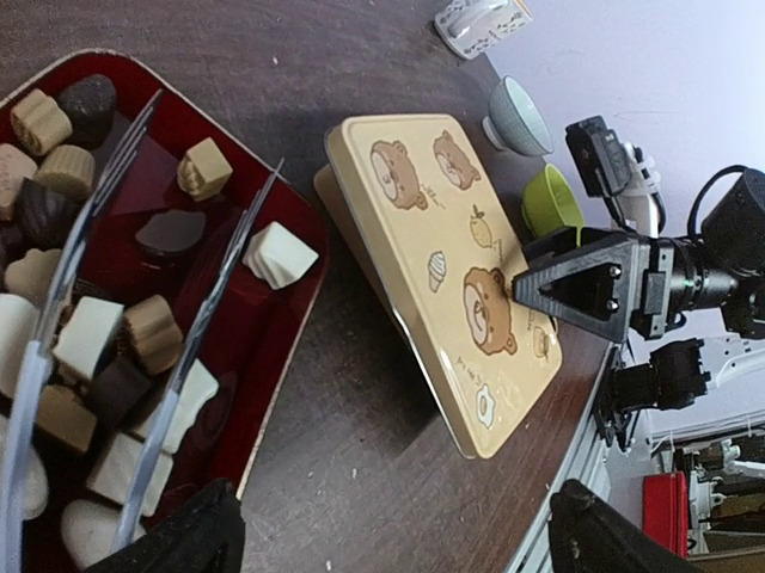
Query: Along the tool's pointing axis, how far past the tip is the chocolate at pixel 89,100? In mm, please. No need to be exact.
Result: 83 millimetres
Query: Forward distance along the gripper's pointing direction, fingertips to the white chunk at pixel 277,257? In mm, please. No need to be exact.
Result: 98 millimetres
Query: As viewed from the wrist camera, by how much is the red tray at pixel 258,322 above or below the gripper's line? In mm, please. No need to be exact.
Result: 2 millimetres up
Query: How much left-right adjustment before the fingers are lined up with the red tray at pixel 258,322? In mm, please. No need to be exact.
Result: 64 millimetres left
Query: The red tray at pixel 258,322 — depth? In mm, please. No need to be exact.
Result: 180 millimetres
Query: To get my fingers lined up with the chocolate at pixel 89,100, which way and how far do I move sideways? In mm, please. No need to be exact.
Result: 132 millimetres left
